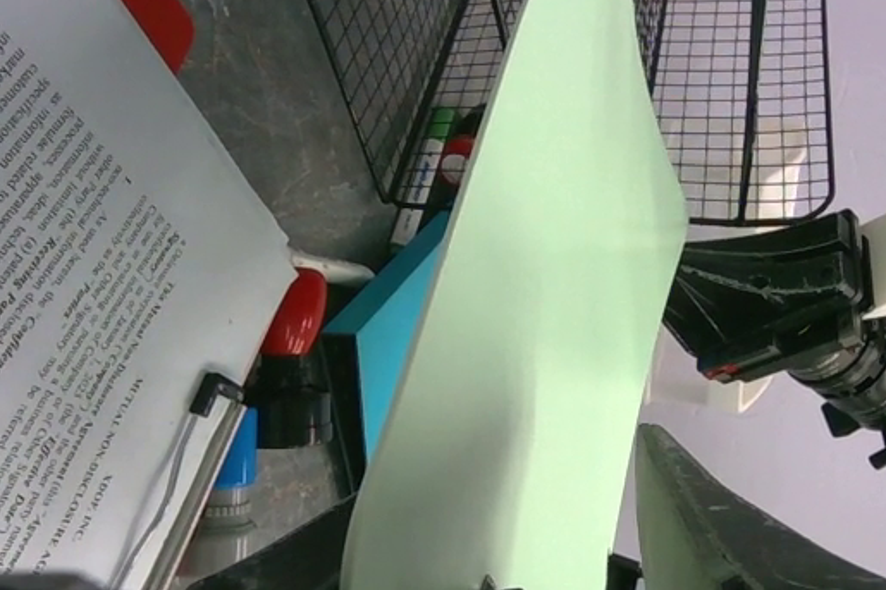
Q1. Once the photo is flipped top to bottom, which side of the frame holds the printed page at (54, 274), right or left?
A1. left

Q2. Is the printed page at (54, 274) farther from the left or right edge of the photo?
A2. right

